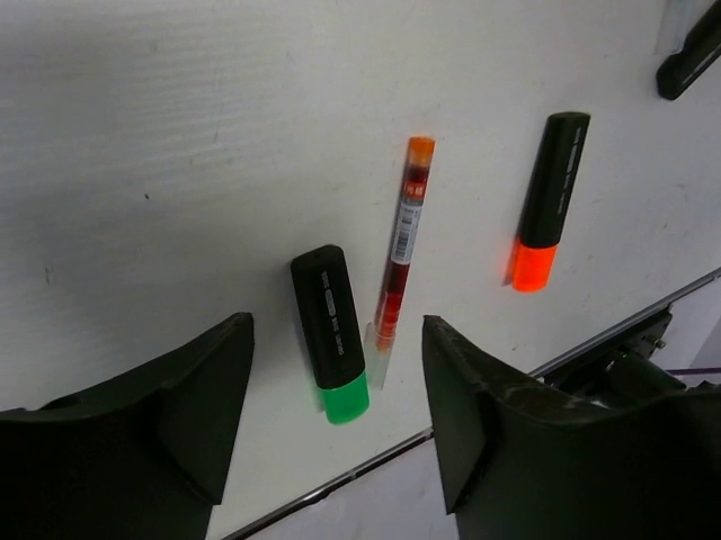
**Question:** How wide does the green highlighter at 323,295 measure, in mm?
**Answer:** about 26 millimetres

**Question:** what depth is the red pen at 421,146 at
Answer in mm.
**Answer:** about 185 millimetres

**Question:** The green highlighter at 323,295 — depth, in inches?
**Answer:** about 7.5 inches

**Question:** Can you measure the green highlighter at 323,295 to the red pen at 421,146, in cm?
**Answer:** about 7.5 centimetres

